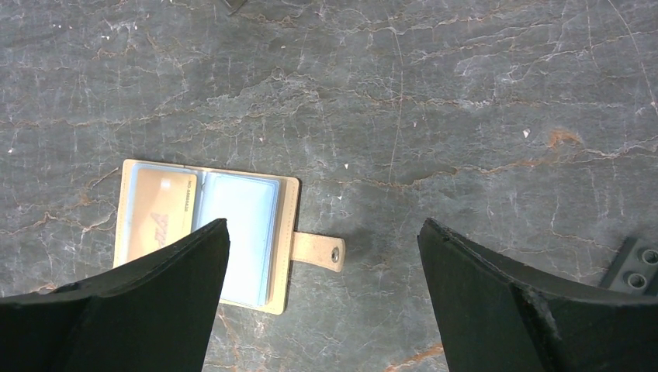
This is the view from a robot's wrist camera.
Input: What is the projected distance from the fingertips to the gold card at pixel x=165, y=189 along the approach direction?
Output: 9.0 cm
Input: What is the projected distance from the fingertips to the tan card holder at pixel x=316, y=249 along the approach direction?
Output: 3.8 cm
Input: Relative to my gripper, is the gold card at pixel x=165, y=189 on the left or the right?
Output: left
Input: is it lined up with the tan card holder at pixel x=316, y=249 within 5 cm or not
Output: no
